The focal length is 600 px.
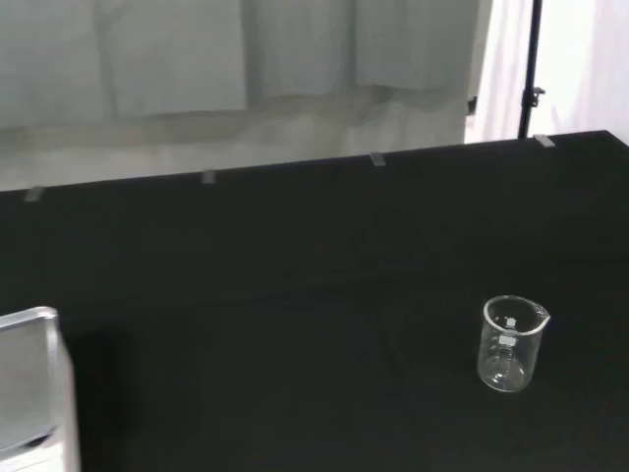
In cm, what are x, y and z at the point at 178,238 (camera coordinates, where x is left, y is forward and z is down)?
(18.3, 79.1, 0.2)

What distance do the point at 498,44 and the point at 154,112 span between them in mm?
668

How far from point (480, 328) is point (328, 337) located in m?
0.160

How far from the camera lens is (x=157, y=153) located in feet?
3.864

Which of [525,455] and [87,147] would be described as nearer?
[525,455]

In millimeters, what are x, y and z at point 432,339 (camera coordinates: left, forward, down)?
(-120, 625, 107)

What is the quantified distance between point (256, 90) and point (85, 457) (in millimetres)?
747

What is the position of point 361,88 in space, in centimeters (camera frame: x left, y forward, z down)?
(-8.5, 117.0, -29.0)

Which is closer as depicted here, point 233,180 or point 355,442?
point 355,442

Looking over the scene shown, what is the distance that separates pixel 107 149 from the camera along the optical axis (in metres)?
1.157

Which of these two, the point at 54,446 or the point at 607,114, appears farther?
the point at 607,114

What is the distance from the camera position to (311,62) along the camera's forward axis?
3.569 ft

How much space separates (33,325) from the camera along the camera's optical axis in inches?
21.84

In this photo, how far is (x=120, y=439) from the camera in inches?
21.03

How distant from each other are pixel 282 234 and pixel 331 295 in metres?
0.141

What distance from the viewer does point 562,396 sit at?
0.558 m

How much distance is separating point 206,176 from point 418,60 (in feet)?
1.543

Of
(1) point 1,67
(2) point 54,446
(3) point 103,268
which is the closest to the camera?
(2) point 54,446

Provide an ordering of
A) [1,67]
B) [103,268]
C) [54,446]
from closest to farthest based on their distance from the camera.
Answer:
1. [54,446]
2. [103,268]
3. [1,67]

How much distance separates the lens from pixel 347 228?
2.617 ft

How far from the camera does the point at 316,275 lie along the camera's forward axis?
71.8cm

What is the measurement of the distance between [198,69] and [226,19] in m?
0.102

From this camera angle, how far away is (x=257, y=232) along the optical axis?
2.611 ft
